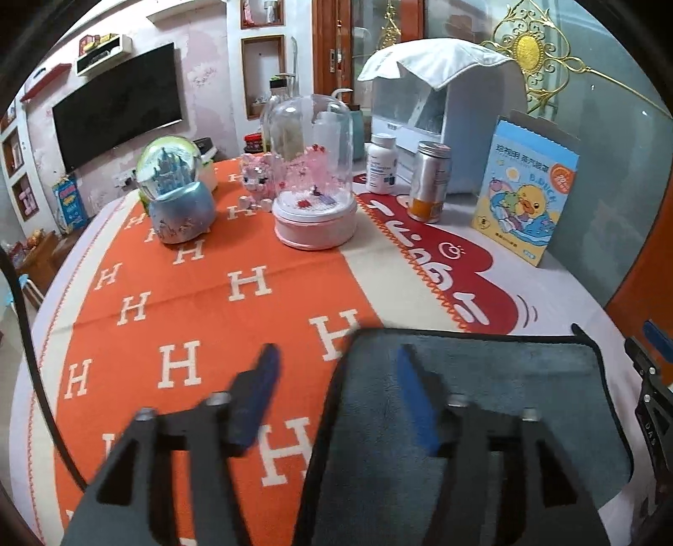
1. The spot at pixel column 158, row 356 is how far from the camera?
7.7 inches
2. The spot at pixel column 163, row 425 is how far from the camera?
2.6 inches
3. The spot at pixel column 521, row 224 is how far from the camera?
11.1 inches
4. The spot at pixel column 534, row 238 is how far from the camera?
10.8 inches
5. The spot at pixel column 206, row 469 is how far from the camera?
1.9 inches
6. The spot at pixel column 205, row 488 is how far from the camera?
1.7 inches
